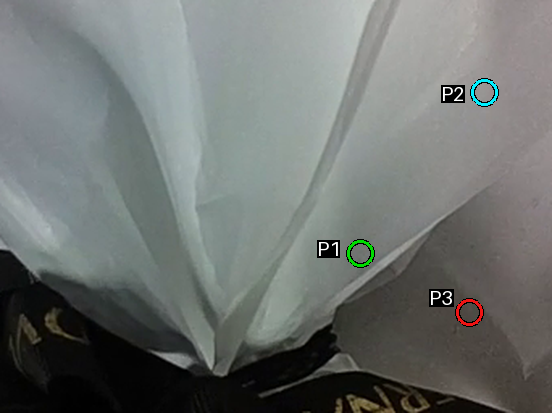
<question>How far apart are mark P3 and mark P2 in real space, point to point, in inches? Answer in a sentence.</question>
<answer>distance from mark P3 to mark P2 is roughly 2.0 in</answer>
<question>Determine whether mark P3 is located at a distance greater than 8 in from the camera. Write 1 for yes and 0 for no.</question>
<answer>0</answer>
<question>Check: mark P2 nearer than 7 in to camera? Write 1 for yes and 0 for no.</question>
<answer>1</answer>
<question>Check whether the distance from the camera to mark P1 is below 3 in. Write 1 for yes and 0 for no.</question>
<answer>0</answer>
